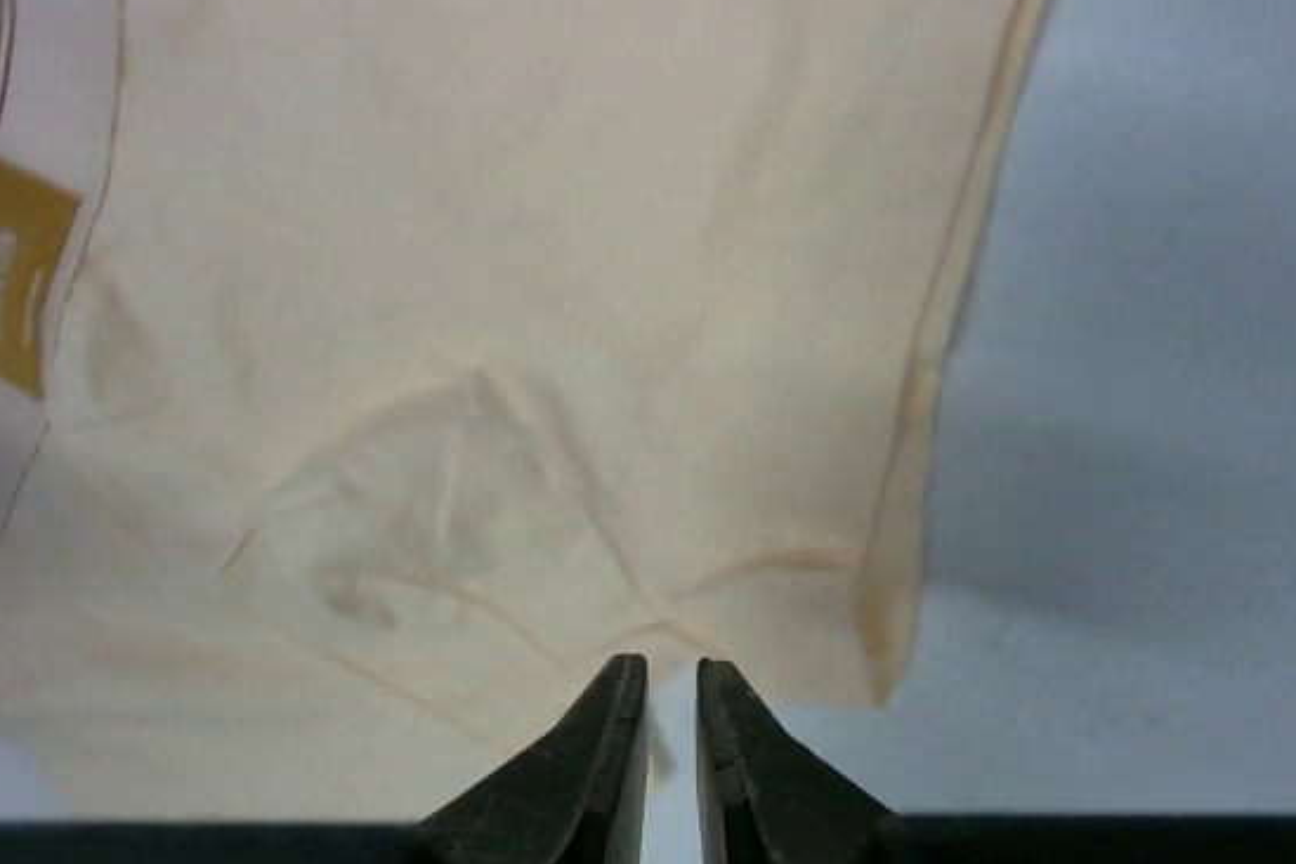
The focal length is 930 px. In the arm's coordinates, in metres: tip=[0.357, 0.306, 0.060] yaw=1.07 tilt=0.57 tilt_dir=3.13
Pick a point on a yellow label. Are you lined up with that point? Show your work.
Yellow label: at (8, 230)
Going straight down, the gripper lands at: (734, 543)
Gap right in the picture ≈ -0.179 m
Gap up in the picture ≈ 0.061 m
Picture right, in the arm's axes = (cos(yaw), sin(yaw)) = (cos(1.07), sin(1.07)) = (0.480, 0.877)
Picture up, in the arm's axes = (-sin(yaw), cos(yaw)) = (-0.877, 0.480)
Move = gap right · picture right + gap up · picture up = -0.179 · (0.480, 0.877) + 0.061 · (-0.877, 0.480) = (-0.139, -0.128) m
New position = tip + move = (0.357, 0.306) + (-0.139, -0.128) = (0.218, 0.178) m
Distance to move = √((-0.139)² + (-0.128)²) = 0.189 m
Lined up (within 0.02 m)? 0.189 ≥ 0.02, so no
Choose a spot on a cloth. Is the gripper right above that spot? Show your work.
Cloth: at (506, 329)
Going straight down, the gripper lands at: (734, 543)
Gap right in the picture ≈ -0.049 m
Gap up in the picture ≈ 0.042 m
Picture right, in the arm's axes = (cos(yaw), sin(yaw)) = (cos(1.07), sin(1.07)) = (0.480, 0.877)
Picture up, in the arm's axes = (-sin(yaw), cos(yaw)) = (-0.877, 0.480)
Move = gap right · picture right + gap up · picture up = -0.049 · (0.480, 0.877) + 0.042 · (-0.877, 0.480) = (-0.060, -0.023) m
New position = tip + move = (0.357, 0.306) + (-0.060, -0.023) = (0.297, 0.283) m
Distance to move = √((-0.060)² + (-0.023)²) = 0.064 m
Lined up (within 0.02 m)? 0.064 ≥ 0.02, so no
